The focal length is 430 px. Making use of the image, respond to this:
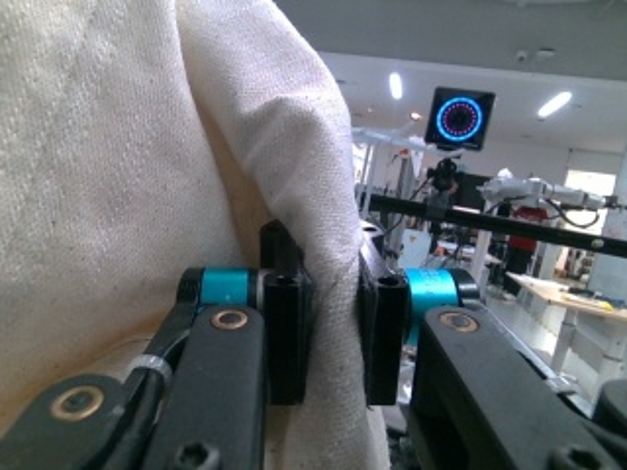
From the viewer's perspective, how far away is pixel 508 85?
4.891 metres

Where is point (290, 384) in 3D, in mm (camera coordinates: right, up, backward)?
(-5, -29, -83)

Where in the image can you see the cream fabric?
[57, 196]

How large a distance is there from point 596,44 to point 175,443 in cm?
562.0

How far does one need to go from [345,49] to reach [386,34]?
0.470 meters

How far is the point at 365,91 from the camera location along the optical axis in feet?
16.879

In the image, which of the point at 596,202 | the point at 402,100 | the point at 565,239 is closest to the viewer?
the point at 565,239

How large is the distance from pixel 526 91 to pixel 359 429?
5607mm

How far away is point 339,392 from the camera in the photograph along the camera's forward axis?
84 millimetres

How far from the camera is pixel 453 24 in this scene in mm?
4525

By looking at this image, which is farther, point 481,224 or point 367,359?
point 481,224

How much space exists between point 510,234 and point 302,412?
41.09 inches

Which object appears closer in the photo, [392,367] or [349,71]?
[392,367]

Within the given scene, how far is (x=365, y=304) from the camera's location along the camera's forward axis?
3.37 inches

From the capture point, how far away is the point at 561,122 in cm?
509.4

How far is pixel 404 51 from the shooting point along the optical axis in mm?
4839

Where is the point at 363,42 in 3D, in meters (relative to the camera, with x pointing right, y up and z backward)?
(0.540, 2.142, -4.769)

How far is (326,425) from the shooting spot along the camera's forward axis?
0.276 feet
